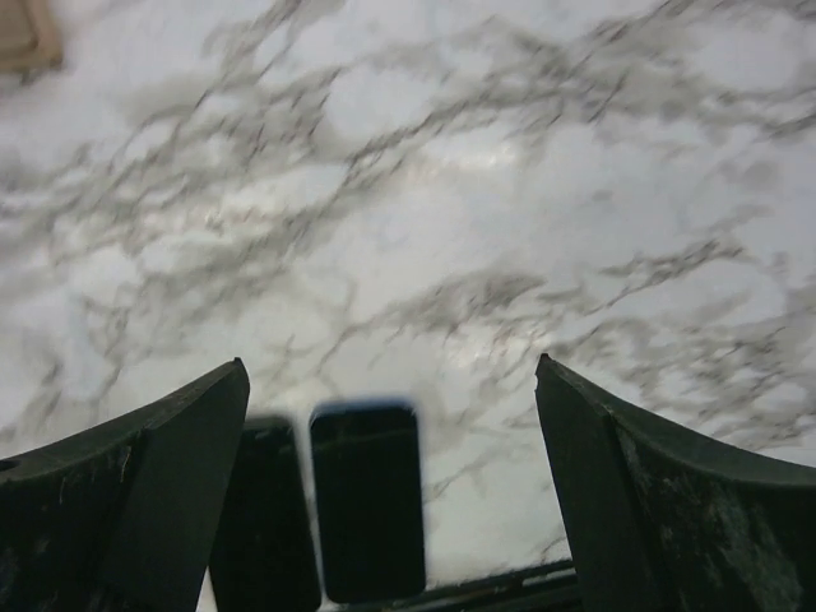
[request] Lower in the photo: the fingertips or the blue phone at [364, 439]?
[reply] The blue phone at [364, 439].
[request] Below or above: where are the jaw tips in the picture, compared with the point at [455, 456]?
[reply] Above.
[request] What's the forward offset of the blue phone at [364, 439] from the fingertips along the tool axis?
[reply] About 6.5 centimetres.
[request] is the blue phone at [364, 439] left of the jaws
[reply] Yes.
